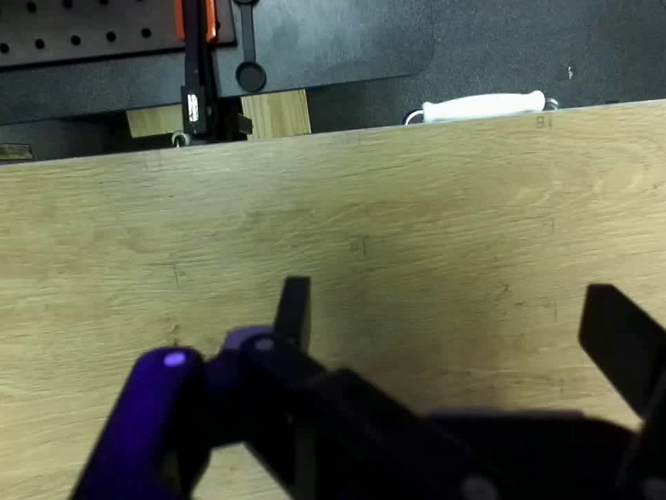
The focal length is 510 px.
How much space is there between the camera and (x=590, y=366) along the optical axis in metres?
0.382

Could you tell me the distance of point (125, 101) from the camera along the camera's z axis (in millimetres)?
404

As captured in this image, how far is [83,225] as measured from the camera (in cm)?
33.1

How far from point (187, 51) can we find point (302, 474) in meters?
0.342

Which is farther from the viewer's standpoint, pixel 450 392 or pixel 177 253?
pixel 450 392

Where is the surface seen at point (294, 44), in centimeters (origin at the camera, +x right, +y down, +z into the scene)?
(-2.9, -15.7, 38.9)

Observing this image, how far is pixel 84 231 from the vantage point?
331mm

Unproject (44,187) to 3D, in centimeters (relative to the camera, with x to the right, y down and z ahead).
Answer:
(-18.2, -3.9, 32.4)

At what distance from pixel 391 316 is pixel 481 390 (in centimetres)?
9.2

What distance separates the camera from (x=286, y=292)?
0.486ft

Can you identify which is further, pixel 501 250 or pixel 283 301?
pixel 501 250

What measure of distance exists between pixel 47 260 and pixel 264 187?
0.148 metres

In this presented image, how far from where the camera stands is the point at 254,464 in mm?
374

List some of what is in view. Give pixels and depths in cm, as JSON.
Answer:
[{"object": "white handle", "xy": [483, 106], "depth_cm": 36.3}]

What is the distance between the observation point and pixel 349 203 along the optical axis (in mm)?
342

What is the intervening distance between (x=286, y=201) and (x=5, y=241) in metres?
0.180

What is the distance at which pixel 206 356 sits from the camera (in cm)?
35.4

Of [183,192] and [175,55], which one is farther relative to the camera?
[175,55]
